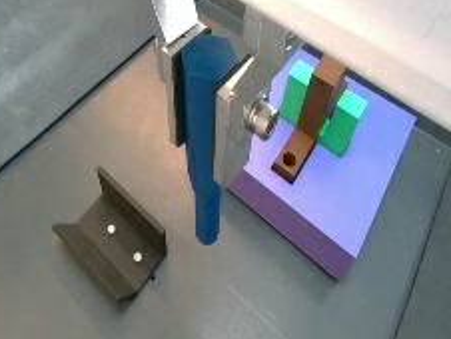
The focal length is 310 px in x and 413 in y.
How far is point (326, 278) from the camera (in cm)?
40.9
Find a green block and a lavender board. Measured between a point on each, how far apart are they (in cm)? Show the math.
Green block: at (336, 134), depth: about 41.3 cm
Lavender board: at (330, 212), depth: about 38.9 cm
Gap in the image plane: about 8.0 cm
Depth gap = 41.3 - 38.9 = 2.4 cm
Straight-line distance = sqrt(gap in the image plane^2 + depth gap^2) = sqrt(8.0^2 + 2.4^2) = 8.4 cm
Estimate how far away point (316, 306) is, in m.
0.39
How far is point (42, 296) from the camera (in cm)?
39.5
